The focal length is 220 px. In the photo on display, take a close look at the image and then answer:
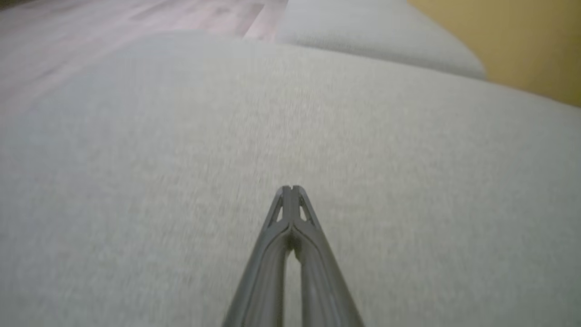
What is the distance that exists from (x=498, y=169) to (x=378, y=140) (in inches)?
4.36

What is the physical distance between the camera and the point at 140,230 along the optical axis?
12.8cm

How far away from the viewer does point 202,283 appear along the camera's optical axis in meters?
0.116

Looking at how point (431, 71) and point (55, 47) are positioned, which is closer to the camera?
point (431, 71)

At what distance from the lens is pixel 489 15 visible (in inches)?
24.07

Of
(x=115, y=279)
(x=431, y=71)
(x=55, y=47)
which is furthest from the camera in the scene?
(x=55, y=47)

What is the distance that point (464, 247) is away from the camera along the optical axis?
0.144 m

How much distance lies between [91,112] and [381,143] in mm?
255

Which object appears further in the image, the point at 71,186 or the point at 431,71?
the point at 431,71

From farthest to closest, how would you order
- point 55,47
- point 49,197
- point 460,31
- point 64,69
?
point 55,47 > point 64,69 > point 460,31 > point 49,197

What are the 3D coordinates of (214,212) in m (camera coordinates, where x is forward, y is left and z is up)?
(0.139, 0.047, -0.025)

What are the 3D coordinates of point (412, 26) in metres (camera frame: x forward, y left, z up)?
(0.601, -0.340, 0.410)

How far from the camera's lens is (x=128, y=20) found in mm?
1294

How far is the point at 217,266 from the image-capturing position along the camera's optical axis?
4.79 inches

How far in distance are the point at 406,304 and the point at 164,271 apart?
0.134 metres

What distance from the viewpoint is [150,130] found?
0.580 ft

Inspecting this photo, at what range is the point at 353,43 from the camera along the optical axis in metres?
0.508

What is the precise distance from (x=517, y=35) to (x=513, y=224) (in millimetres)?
669

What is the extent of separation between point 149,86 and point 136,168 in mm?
113

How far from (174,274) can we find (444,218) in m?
0.176

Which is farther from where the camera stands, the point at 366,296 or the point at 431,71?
the point at 431,71

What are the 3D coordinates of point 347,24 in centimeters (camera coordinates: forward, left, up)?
(53.6, -13.9, 36.6)

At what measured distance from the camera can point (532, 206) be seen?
17.0 centimetres
